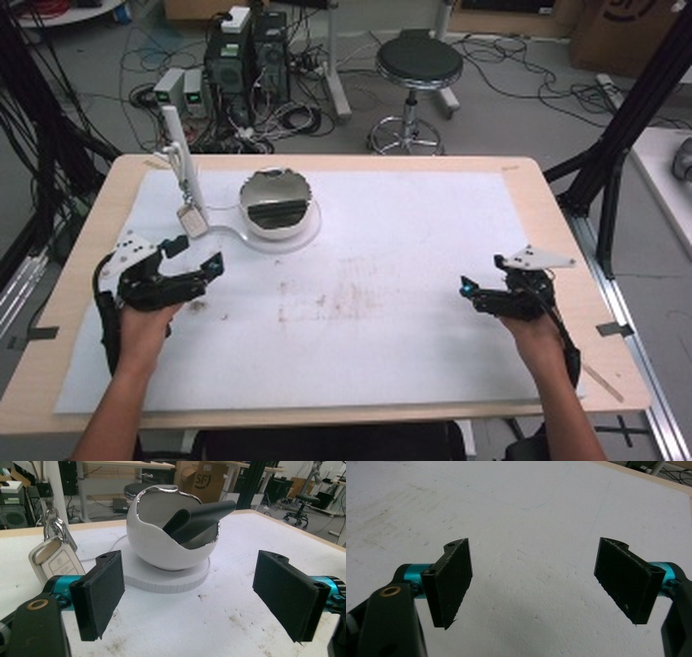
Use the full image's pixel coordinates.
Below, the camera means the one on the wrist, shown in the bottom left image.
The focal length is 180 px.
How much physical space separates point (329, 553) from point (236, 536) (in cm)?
24.4

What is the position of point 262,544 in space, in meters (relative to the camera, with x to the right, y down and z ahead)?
(0.222, -0.035, 0.435)

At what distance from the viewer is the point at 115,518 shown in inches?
77.01

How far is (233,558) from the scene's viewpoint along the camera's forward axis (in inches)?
13.94

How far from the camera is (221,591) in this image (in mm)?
266

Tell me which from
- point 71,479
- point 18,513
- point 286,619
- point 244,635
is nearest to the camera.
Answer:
point 286,619

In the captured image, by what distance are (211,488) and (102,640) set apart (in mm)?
2769

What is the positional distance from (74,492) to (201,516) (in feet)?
8.68

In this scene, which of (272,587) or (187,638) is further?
(187,638)

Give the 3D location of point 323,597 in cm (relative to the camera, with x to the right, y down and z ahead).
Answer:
(5.5, 1.4, 6.4)

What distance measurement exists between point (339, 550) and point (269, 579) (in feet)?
1.90

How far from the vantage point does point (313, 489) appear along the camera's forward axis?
3.93 metres

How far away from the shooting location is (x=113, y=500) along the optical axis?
2.25m

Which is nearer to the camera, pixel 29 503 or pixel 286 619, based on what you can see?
pixel 286 619

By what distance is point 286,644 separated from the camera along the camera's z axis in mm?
207

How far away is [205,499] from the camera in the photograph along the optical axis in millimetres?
2704

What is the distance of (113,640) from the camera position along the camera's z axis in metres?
0.18
